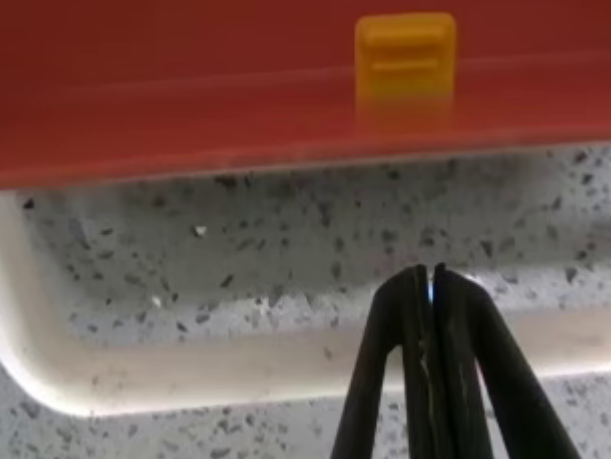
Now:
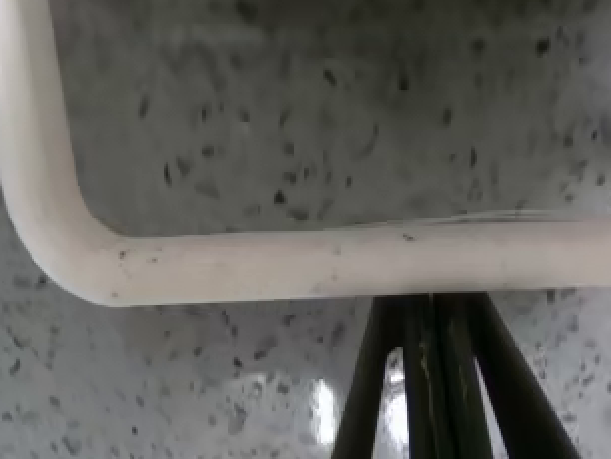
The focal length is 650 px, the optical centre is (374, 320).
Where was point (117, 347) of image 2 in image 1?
[61, 317]
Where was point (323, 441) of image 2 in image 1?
[272, 397]
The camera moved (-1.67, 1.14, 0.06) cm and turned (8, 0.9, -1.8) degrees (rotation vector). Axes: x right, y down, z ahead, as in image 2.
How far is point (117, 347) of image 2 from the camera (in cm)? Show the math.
In image 1: (61, 317)
Lens distortion: small
Corrected for the turn = (61, 317) rotated by (-8, -0.9, 1.8) degrees = (45, 398)
Shift in x = 45 - 117 = -72 px
Pixels from centre = 45 - 374 = -329 px
Depth = (focal length × move right - pixels from centre × move ahead) / shift = (650 × (-1.67) - (-329) × 0.06) / (-72) = (-1085.5 - (-19.74)) / (-72) = -1065.76 / (-72) = 14.8 cm
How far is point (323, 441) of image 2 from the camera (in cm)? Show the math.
In image 1: (272, 397)
Lens distortion: small
Corrected for the turn = (272, 397) rotated by (-8, -0.9, 1.8) degrees = (255, 488)
Shift in x = 255 - 323 = -68 px
Pixels from centre = 255 - 374 = -119 px
Depth = (focal length × move right - pixels from centre × move ahead) / shift = (650 × (-1.67) - (-119) × 0.06) / (-68) = (-1085.5 - (-7.14)) / (-68) = -1078.36 / (-68) = 15.9 cm
